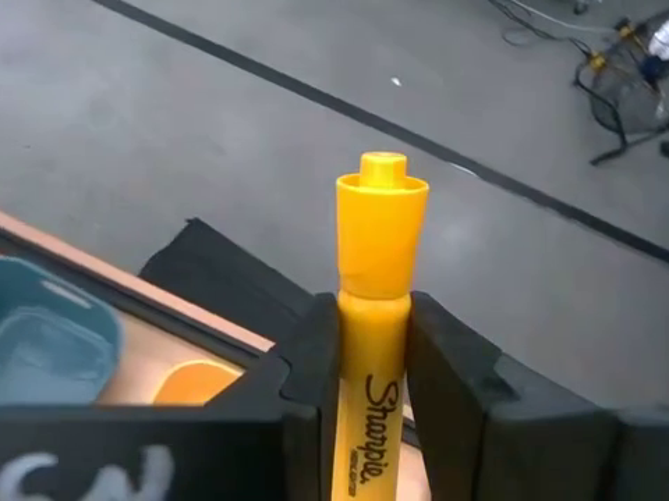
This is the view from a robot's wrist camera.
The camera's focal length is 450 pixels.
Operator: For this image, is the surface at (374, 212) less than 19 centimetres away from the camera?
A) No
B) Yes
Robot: B
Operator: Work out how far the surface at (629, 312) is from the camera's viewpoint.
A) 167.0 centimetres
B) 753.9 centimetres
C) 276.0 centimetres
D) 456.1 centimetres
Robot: A
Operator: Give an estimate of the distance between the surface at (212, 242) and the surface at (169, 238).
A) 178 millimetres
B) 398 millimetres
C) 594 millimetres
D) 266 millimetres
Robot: C
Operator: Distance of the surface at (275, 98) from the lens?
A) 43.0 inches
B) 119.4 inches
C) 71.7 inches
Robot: C
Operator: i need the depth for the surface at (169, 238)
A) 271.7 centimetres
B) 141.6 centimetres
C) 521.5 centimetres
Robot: B
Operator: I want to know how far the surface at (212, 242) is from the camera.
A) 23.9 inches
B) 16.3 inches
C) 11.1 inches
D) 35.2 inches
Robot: D
